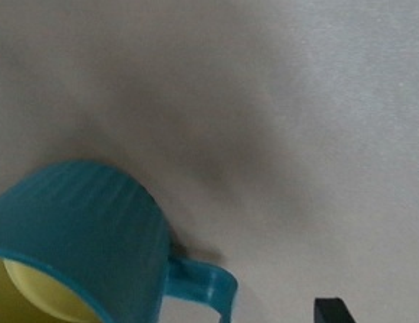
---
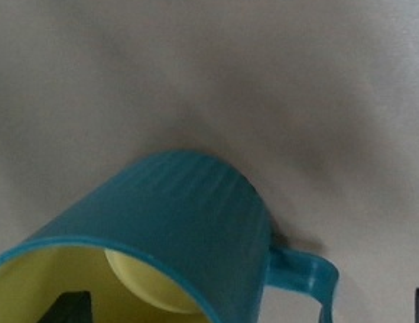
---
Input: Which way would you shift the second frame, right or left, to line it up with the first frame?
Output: left
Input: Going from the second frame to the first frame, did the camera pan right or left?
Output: right
